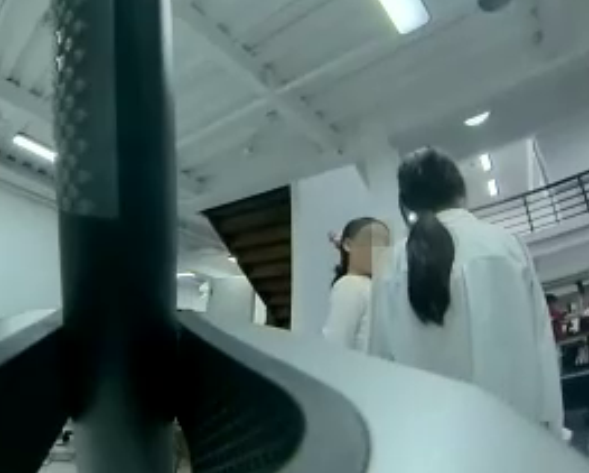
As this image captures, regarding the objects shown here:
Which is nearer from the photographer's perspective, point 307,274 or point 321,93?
point 321,93

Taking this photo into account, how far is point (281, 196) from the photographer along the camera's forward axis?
12.831 feet

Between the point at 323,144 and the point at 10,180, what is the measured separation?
339.5cm

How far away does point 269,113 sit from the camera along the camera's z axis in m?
2.762

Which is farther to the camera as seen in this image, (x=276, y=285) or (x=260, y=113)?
(x=276, y=285)

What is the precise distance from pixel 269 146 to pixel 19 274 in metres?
3.192

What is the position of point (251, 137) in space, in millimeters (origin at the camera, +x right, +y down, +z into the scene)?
(-352, -890, 3072)

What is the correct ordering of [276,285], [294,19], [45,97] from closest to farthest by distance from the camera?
[294,19]
[45,97]
[276,285]

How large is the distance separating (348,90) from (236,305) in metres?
3.618

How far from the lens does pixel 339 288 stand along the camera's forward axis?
129.8 centimetres

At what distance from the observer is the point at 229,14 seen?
1794 millimetres

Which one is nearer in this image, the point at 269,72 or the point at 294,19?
the point at 294,19

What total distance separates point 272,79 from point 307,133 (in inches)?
23.29

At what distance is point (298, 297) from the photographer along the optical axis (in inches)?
119.88

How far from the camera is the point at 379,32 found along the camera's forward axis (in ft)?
6.828

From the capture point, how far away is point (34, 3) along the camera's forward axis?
134.8cm

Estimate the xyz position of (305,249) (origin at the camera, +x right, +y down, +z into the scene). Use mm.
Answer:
(97, 117, 3191)

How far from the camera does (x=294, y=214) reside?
3.308m

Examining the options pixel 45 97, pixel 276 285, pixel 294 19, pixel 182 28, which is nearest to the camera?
pixel 182 28

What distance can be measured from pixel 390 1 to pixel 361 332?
147.3 cm

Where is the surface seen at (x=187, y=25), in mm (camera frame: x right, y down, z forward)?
(-523, -1189, 1627)

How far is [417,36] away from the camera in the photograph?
2161mm

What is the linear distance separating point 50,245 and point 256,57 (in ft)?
10.856
